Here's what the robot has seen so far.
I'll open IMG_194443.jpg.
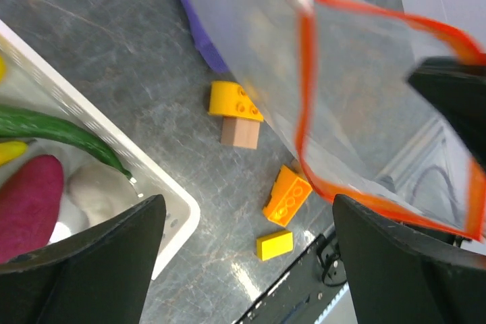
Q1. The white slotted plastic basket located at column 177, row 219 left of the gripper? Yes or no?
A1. yes

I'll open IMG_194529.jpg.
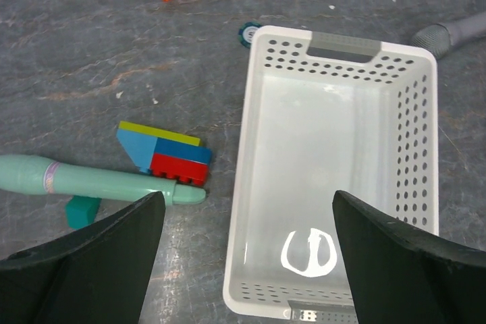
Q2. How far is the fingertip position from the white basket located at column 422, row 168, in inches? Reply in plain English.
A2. 10.0 inches, roughly.

